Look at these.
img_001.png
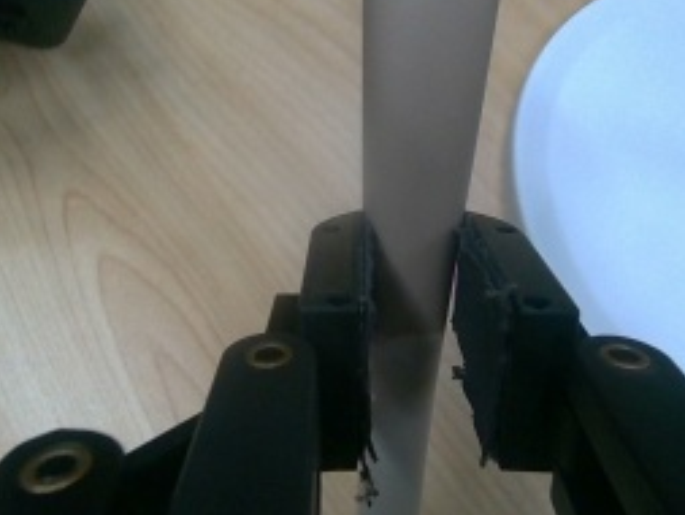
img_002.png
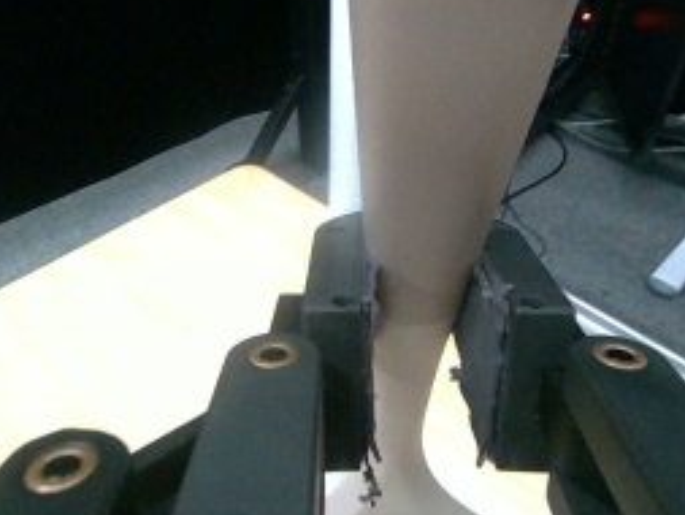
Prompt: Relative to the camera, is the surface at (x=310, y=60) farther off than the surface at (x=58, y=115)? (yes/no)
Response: yes

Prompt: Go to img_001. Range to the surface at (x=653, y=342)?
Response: I'd estimate 0.183 m.

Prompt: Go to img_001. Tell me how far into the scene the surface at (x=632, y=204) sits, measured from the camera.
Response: Approximately 0.200 m.

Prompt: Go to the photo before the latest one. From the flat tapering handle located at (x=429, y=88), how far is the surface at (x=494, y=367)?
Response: Estimated: 0.039 m.

